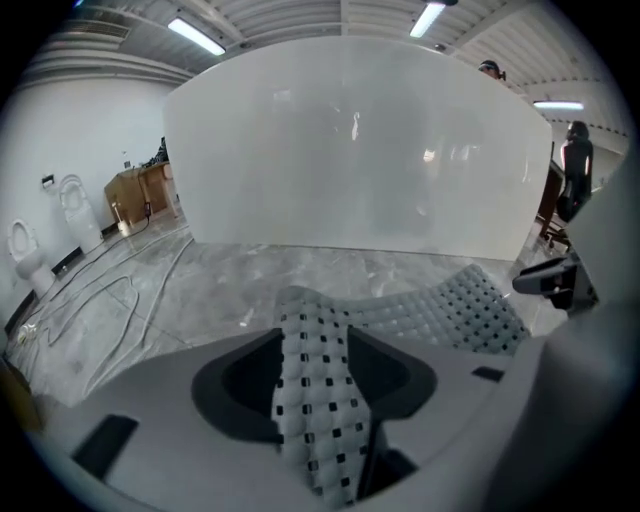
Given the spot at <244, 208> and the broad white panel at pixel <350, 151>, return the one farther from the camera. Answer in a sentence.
Seen from the camera, of the spot at <244, 208> and the broad white panel at pixel <350, 151> the further one is the spot at <244, 208>.
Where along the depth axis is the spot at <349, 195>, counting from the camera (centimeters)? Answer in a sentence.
From where the picture was taken, the spot at <349, 195> is about 36 cm away.
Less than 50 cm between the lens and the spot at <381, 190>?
Yep.
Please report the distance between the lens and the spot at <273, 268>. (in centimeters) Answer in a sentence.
From where the picture was taken, the spot at <273, 268> is about 37 cm away.
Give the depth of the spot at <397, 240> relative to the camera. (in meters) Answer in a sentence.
The z-distance from the camera to the spot at <397, 240> is 0.40 m.
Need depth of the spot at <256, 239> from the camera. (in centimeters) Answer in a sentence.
The spot at <256, 239> appears at a camera distance of 46 cm.
